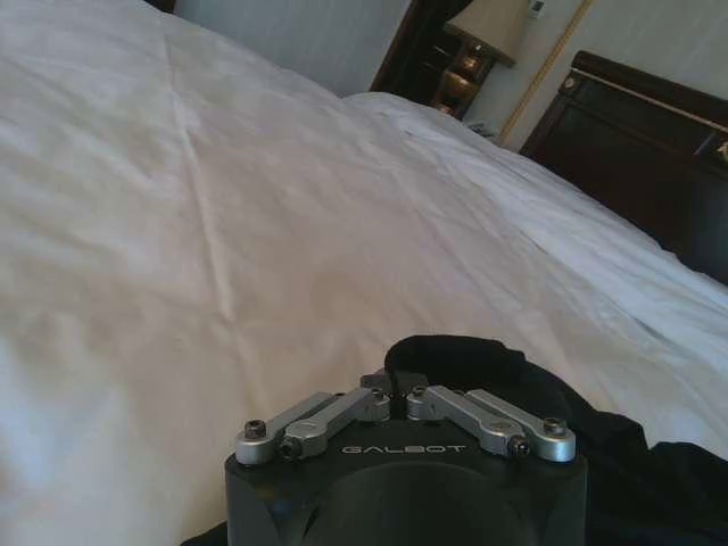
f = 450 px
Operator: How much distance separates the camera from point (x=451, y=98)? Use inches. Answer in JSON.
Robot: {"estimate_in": 96.7}
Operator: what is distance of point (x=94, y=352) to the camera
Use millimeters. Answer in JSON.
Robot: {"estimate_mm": 227}
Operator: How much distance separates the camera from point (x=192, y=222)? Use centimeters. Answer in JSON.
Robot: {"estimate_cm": 36.4}
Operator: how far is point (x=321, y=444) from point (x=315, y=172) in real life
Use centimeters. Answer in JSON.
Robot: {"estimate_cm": 55.5}
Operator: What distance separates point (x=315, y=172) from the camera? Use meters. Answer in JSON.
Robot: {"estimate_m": 0.638}
